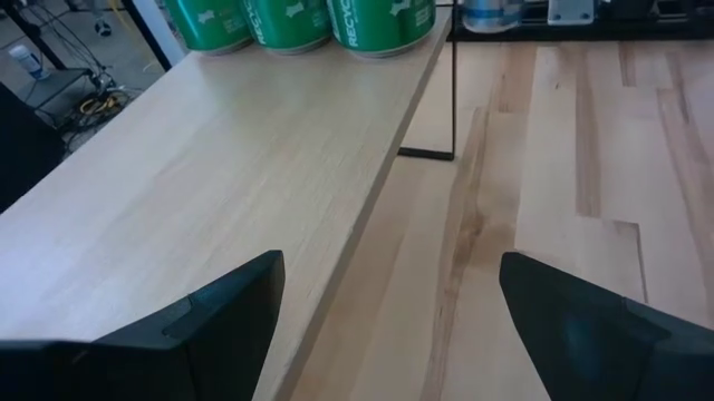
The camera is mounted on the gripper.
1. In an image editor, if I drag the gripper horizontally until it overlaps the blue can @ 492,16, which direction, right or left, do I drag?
right
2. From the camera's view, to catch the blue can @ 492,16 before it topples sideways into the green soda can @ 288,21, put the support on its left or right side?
left
